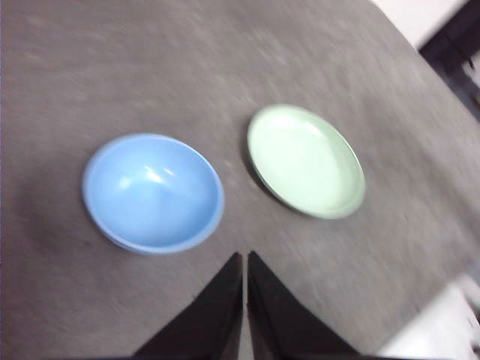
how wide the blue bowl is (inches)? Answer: 5.5
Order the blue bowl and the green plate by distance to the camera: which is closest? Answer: blue bowl
